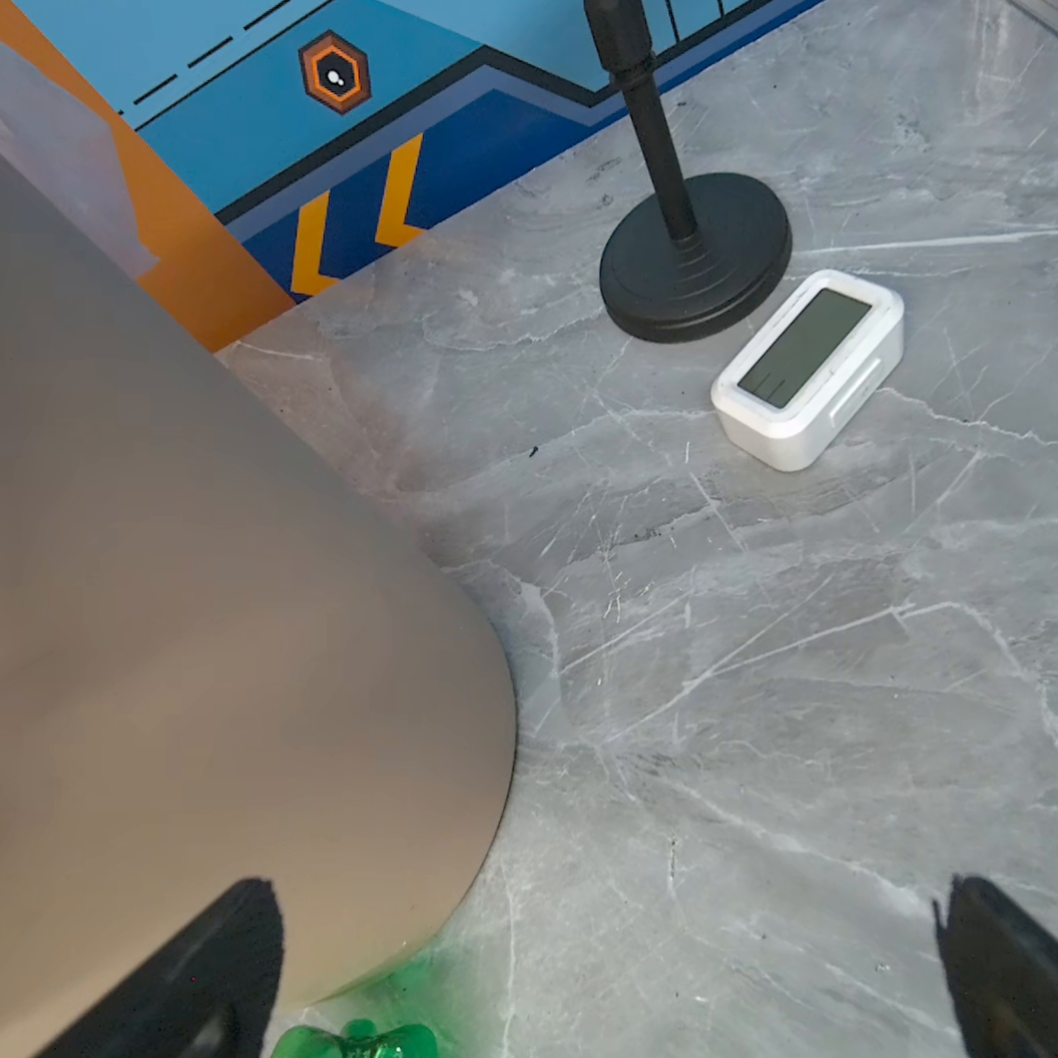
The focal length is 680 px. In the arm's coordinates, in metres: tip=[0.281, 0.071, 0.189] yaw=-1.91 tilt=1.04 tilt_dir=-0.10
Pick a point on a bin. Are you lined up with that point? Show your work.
Bin: pixel (86, 569)
Where the gripper would land if it went straight down: (793, 931)
Error right in the picture: about -0.101 m
Error up in the picture: about 0.059 m
Picture right, in the arm's axes = (cos(yaw), sin(yaw)) = (cos(-1.91), sin(-1.91)) = (-0.333, -0.943)
Picture up, in the arm's axes = (-sin(yaw), cos(yaw)) = (0.943, -0.333)
Move = error right * picture right + error up * picture up = -0.101 * (-0.333, -0.943) + 0.059 * (0.943, -0.333) = (0.089, 0.076) m
Target = tip + move = (0.281, 0.071) + (0.089, 0.076) = (0.370, 0.147) m
Length of the move = sqrt(0.089^2 + 0.076^2) = 0.117 m
Lined up (within 0.02 m)? 0.117 >= 0.02, so no
